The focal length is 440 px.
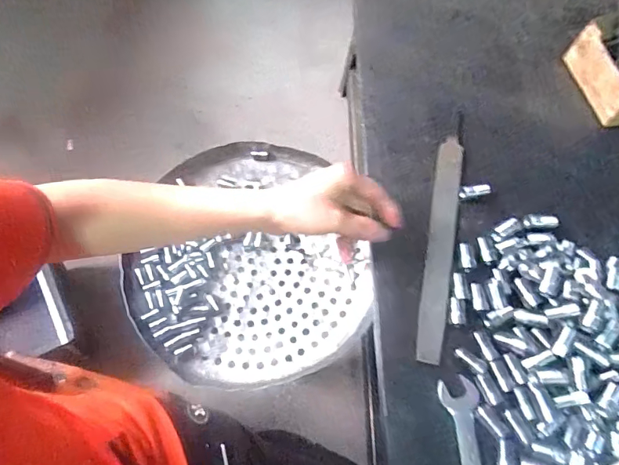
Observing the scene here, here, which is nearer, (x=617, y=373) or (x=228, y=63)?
(x=617, y=373)

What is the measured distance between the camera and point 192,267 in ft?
2.15

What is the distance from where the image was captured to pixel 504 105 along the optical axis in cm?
58.2

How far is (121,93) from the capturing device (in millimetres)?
1304

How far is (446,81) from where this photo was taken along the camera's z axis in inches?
23.36

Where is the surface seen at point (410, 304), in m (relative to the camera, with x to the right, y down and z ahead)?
(0.096, 0.071, 0.448)

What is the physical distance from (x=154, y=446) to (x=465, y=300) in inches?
13.90

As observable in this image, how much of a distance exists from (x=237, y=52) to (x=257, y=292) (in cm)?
97.0

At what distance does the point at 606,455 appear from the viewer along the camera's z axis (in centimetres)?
38.0

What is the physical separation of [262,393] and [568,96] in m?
0.76

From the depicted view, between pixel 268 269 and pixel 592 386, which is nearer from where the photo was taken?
pixel 592 386

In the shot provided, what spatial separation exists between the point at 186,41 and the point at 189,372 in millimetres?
1106

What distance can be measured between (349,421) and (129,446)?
57.9cm

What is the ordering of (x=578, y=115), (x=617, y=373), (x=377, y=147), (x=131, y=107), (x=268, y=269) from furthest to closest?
(x=131, y=107), (x=268, y=269), (x=578, y=115), (x=377, y=147), (x=617, y=373)

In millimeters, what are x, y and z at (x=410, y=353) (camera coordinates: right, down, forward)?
(91, 113, 426)

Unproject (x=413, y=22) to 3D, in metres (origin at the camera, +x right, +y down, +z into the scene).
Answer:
(0.137, -0.285, 0.634)

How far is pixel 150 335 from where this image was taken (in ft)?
1.96

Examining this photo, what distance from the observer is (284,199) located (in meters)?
0.39

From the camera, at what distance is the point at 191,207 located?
1.263 feet

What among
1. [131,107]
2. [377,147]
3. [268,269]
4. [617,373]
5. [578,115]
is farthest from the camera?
[131,107]

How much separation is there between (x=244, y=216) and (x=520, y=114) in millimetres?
382

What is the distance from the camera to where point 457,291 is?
1.465 ft
